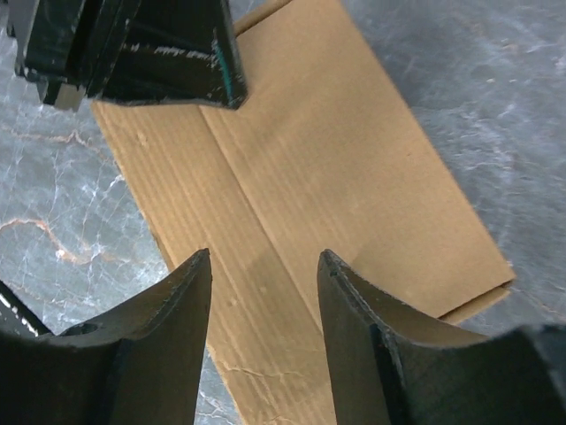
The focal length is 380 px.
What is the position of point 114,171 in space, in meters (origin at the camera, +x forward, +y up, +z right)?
(0.254, 0.028, -0.114)

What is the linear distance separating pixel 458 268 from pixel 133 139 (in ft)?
0.551

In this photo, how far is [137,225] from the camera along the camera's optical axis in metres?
0.248

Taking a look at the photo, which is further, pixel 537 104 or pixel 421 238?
pixel 537 104

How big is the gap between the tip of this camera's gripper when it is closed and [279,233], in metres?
0.037

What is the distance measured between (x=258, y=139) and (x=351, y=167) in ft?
0.159

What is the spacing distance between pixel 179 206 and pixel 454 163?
0.160m

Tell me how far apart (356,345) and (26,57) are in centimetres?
11.1

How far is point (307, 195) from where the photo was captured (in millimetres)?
187

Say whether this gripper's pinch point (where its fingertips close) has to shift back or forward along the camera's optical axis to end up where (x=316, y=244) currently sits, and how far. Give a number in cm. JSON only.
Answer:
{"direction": "forward", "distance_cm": 3.4}

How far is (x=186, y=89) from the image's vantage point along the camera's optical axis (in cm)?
16.5

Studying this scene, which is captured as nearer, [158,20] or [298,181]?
[158,20]

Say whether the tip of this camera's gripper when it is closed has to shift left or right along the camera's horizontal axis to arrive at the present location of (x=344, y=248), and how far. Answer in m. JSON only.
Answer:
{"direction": "right", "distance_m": 0.036}

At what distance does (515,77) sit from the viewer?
0.757 feet

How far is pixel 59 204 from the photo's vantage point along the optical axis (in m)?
0.256

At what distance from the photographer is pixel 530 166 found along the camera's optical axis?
0.739ft

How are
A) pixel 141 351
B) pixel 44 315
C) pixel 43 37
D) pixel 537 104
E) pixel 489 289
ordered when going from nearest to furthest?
pixel 141 351, pixel 43 37, pixel 489 289, pixel 537 104, pixel 44 315

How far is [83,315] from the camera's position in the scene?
0.810ft

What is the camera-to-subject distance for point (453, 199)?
17.9 centimetres

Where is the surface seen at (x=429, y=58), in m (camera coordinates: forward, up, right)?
(0.237, 0.094, 0.090)

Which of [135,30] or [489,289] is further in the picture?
[489,289]

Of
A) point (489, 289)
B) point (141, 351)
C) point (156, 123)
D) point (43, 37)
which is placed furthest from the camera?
point (156, 123)

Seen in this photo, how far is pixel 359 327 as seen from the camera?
0.082 metres

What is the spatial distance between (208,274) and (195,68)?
0.086 m

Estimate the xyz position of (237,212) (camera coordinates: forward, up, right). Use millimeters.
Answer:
(187, 0, -23)

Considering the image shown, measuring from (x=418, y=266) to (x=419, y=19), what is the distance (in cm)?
16.0

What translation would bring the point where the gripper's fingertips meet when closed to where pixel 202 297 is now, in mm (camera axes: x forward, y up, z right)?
(-26, -11, -19)
